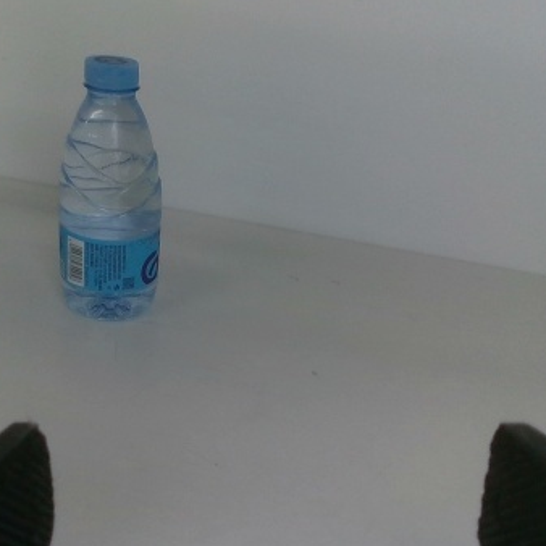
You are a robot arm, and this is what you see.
[request] If the camera had to dodge the bottle @ <110, 201>, which way should it dodge, left or right?
[reply] Right
[request] Which image direction, left or right, takes a centred tool away from the bottle @ <110, 201>?
[reply] Right
